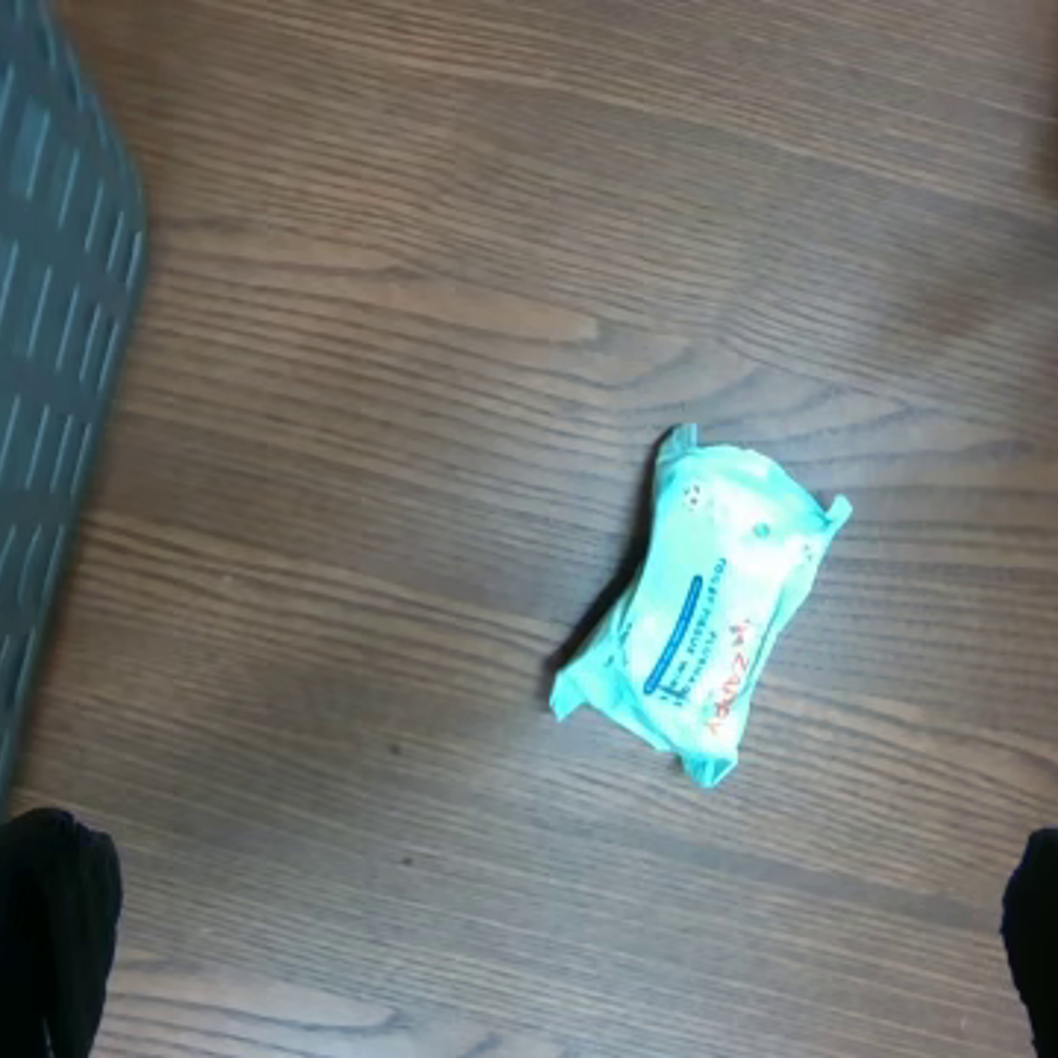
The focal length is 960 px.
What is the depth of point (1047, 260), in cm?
40.1
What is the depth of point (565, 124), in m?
0.39
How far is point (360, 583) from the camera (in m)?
0.38
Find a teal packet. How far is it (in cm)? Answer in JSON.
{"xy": [662, 671], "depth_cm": 35.3}
